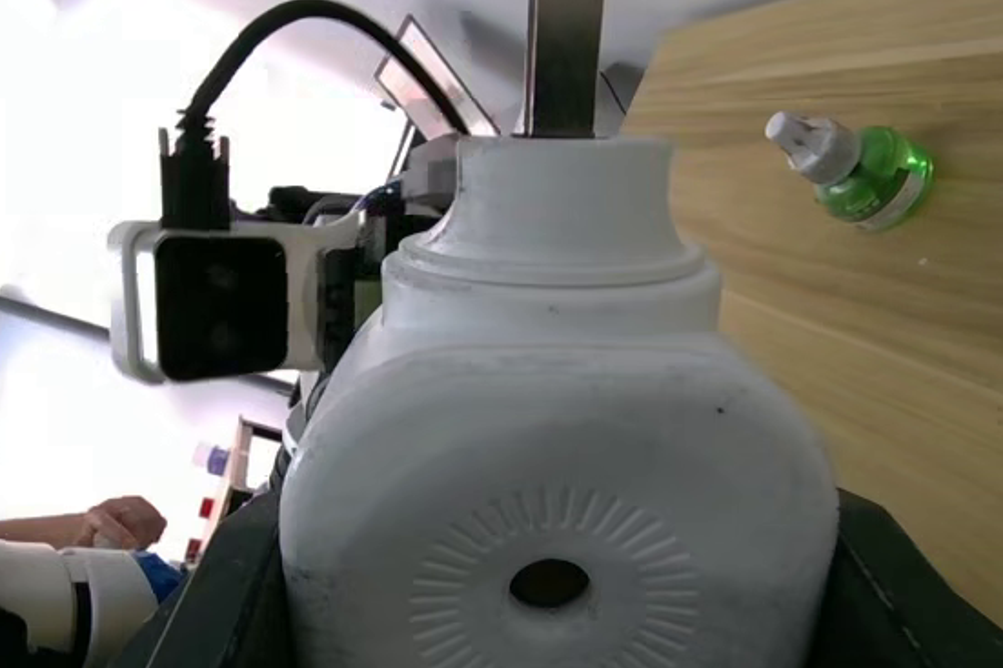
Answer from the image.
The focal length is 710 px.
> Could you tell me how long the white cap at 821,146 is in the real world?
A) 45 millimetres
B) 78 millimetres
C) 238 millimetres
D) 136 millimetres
A
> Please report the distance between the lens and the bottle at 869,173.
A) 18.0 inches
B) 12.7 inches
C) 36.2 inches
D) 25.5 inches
B
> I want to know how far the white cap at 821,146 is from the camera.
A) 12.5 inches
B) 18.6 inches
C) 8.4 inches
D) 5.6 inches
A
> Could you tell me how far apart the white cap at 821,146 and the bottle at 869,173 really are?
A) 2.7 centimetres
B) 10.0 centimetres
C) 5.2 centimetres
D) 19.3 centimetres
A
